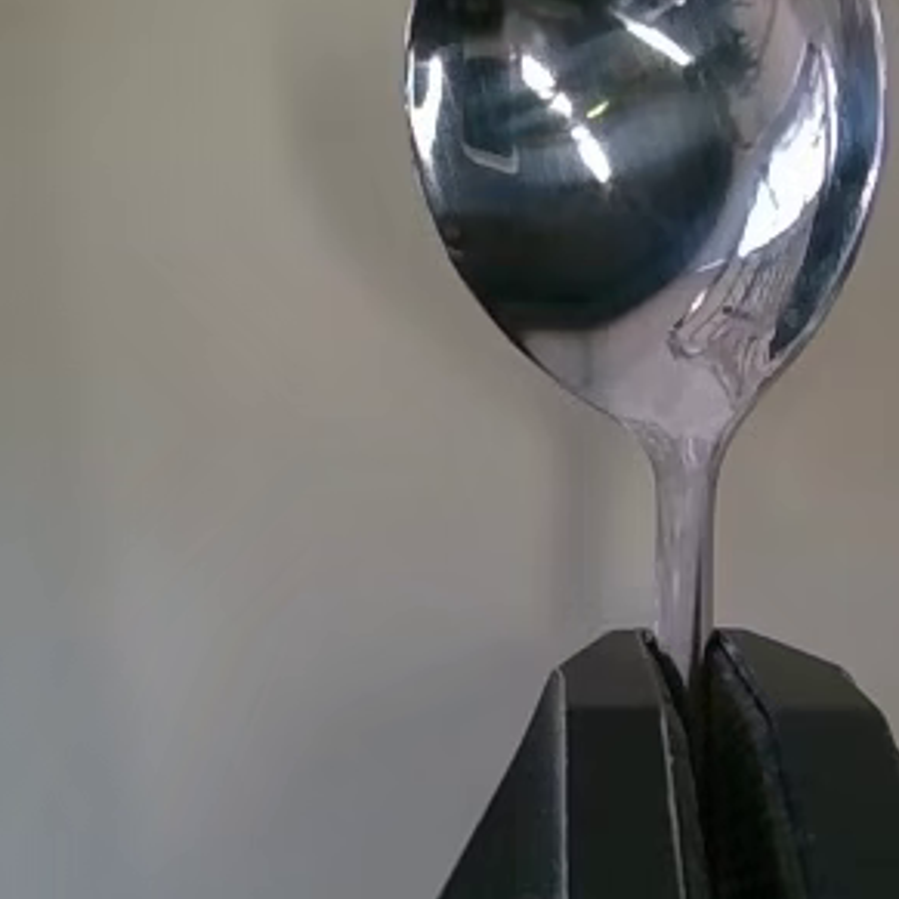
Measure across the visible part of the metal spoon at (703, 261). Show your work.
True size ~ 3.3 cm
Edges: (455, 261), (851, 261)
Size in the image = 851 - 455 = 396 px
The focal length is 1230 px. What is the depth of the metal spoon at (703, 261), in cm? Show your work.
Distance from the camera = focal length * true size / size in the image = 1230 * 3.3 / 396 = 10.2 cm
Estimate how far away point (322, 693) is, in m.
0.121
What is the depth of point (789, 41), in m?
0.098
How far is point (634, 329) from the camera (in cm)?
10.4
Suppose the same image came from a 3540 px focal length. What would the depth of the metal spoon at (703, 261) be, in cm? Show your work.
Distance from the camera = focal length * true size / size in the image = 3540 * 3.3 / 396 = 29.5 cm
